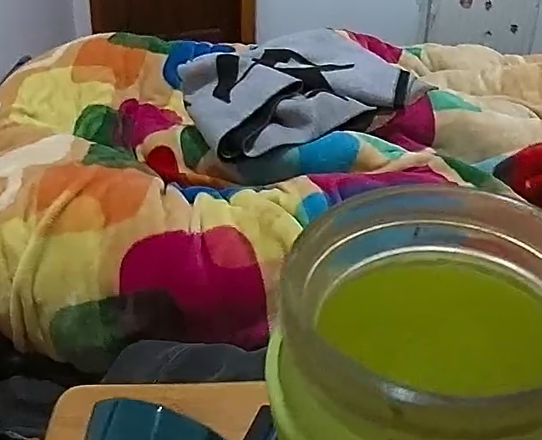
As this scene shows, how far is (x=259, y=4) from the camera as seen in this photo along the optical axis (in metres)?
1.99

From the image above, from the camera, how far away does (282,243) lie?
46.5 centimetres

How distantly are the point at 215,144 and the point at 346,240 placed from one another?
0.60 metres

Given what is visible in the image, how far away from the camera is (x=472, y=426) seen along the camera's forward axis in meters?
0.06

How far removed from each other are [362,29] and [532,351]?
83.15 inches

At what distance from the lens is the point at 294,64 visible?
29.95 inches

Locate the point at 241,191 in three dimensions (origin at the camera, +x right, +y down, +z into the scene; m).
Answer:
(-0.030, -0.029, 0.520)

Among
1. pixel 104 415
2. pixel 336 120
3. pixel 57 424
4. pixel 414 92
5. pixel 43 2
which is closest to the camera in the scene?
pixel 104 415

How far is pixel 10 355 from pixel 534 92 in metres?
0.94

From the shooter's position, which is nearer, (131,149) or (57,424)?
(57,424)

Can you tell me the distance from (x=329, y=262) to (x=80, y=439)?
0.24m

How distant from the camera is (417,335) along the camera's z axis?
0.10 m

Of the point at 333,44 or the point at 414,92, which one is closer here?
the point at 414,92

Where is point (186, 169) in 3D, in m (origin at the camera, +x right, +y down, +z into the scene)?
(-0.126, -0.074, 0.748)

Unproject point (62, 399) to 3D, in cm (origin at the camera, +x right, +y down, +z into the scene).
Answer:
(-13.8, 10.3, 29.1)

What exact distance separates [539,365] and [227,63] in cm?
73.9

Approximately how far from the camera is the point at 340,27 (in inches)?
79.27

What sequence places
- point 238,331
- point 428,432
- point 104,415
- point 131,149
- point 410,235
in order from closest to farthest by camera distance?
1. point 428,432
2. point 410,235
3. point 104,415
4. point 238,331
5. point 131,149

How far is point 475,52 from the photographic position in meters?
1.05

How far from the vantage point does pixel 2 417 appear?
437 millimetres

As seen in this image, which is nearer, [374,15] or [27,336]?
[27,336]

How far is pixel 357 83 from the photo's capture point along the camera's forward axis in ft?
2.36
